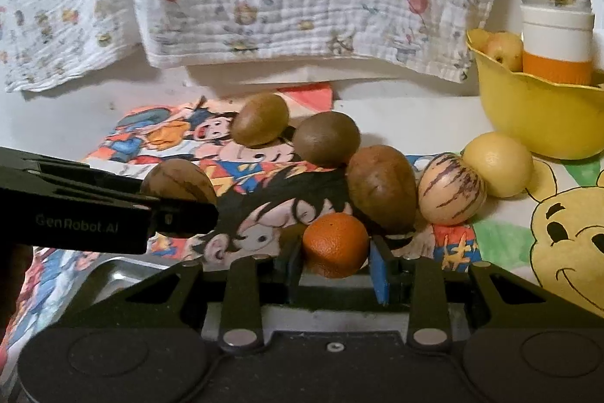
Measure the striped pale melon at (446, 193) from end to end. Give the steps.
Physical span ≈ 4.8 cm
Edges: (424, 217), (471, 168)
Apparent span = √((471 − 424)² + (217 − 168)²) = 68 px
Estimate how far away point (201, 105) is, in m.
0.464
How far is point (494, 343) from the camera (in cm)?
5.0
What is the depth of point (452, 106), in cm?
40.0
